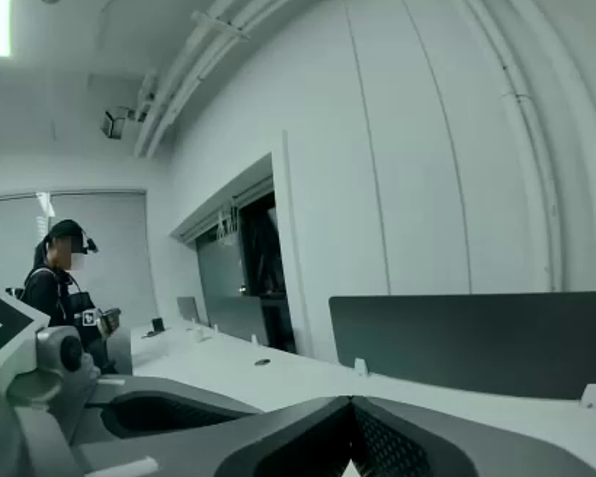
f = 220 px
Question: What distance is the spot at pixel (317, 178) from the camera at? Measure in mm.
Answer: 1007 mm

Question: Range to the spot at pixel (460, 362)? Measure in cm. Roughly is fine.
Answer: 34 cm

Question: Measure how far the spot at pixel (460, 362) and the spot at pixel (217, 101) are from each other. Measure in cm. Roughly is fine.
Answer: 240 cm

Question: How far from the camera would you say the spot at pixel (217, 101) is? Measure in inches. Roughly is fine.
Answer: 74 in

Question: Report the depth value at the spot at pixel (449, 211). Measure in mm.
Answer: 595 mm

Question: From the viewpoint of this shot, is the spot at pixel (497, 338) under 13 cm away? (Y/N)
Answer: N

